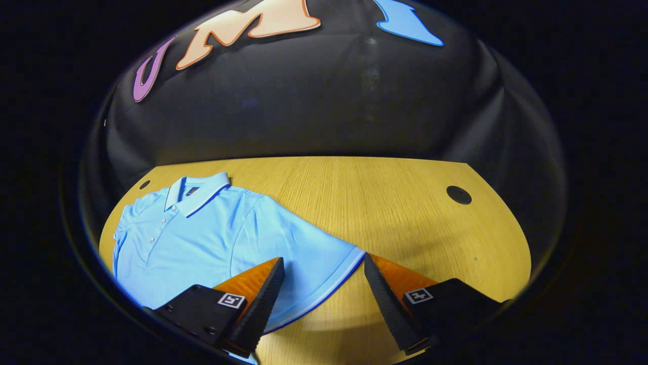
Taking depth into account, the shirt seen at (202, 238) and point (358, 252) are 209 mm apart.
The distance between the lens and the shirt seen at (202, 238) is 169 mm.
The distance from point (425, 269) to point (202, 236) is 291 mm.
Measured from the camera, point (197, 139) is 335 mm away.
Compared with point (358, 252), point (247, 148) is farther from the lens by 220 mm.
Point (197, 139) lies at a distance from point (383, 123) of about 502 mm.
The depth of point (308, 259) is 154 mm.
